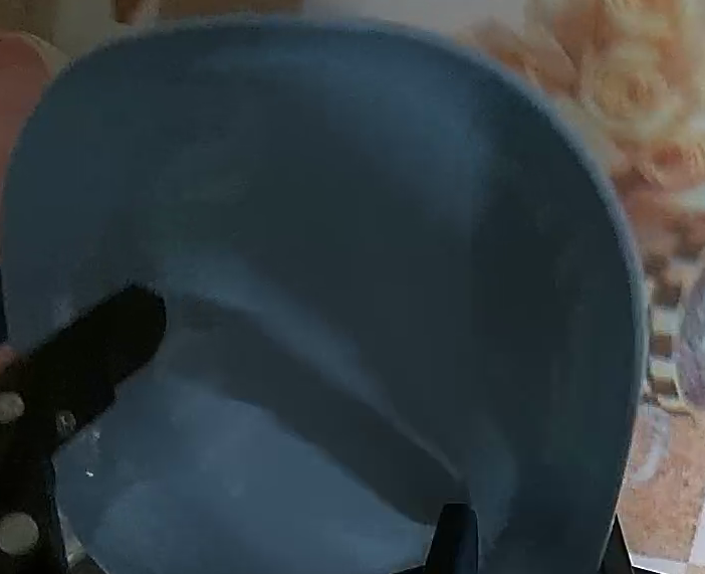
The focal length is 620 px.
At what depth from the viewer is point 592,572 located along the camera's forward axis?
0.294 feet

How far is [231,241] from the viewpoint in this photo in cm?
14.4

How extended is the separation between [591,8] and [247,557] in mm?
169

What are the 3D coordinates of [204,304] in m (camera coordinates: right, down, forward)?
(-0.037, 0.004, 0.152)

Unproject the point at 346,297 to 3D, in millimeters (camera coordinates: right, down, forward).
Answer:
(-1, 2, 136)

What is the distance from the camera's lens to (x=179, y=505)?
6.14 inches

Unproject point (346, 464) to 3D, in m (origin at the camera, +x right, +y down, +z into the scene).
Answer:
(-0.002, 0.042, 0.146)

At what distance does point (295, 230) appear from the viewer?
0.14 meters

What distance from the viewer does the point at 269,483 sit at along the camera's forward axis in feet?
0.50

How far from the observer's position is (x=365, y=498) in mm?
145

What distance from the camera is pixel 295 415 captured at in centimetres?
14.9

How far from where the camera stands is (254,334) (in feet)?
0.49

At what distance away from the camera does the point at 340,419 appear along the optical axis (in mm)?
145
